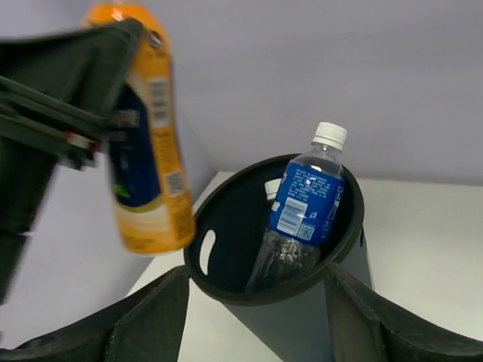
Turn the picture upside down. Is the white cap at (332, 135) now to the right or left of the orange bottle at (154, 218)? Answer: left
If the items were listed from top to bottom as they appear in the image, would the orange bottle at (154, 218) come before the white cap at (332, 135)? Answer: no
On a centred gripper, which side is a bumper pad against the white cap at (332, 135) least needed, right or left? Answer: left
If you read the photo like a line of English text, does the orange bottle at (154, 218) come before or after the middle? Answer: before
